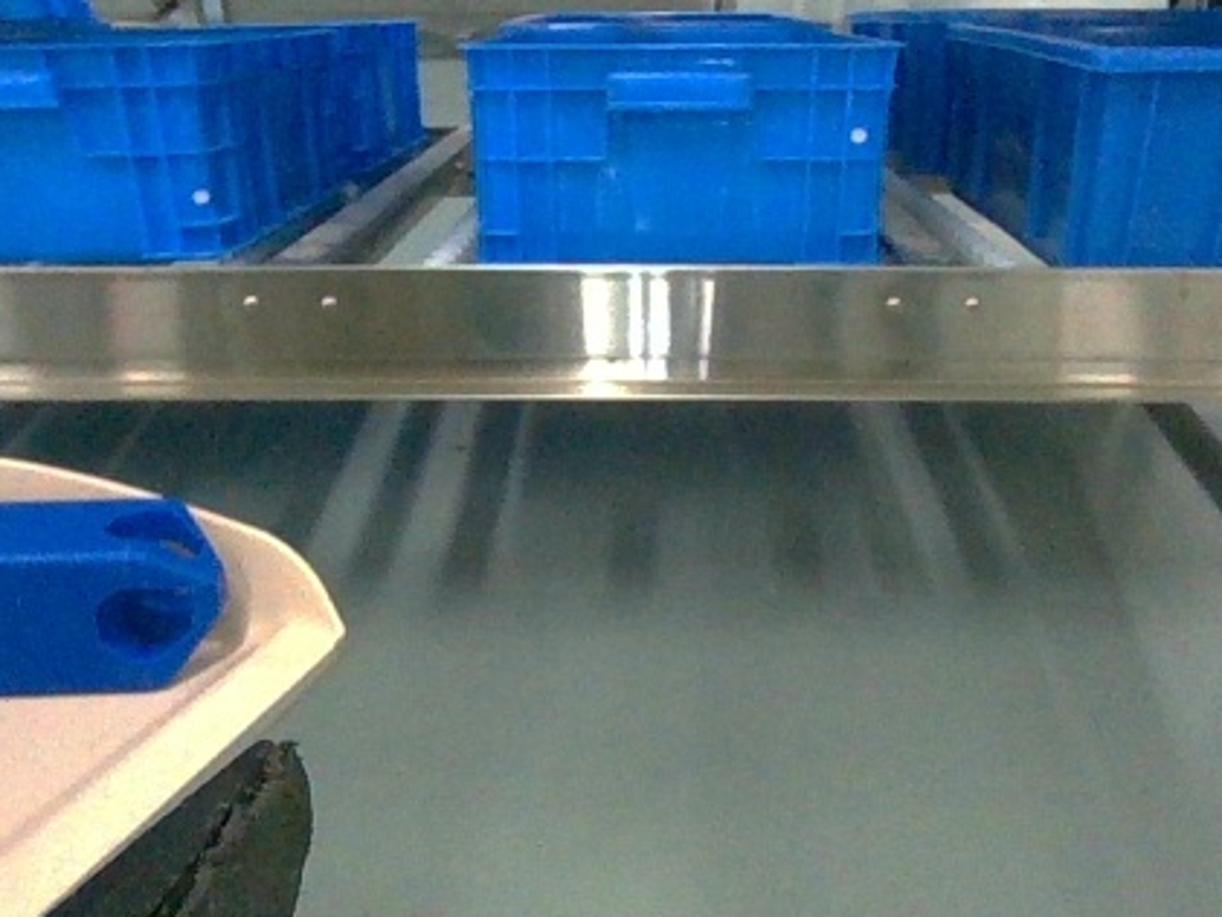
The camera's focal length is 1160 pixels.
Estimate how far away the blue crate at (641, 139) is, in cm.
83.4
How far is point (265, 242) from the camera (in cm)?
100.3
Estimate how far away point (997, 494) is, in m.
1.13
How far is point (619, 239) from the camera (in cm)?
87.4
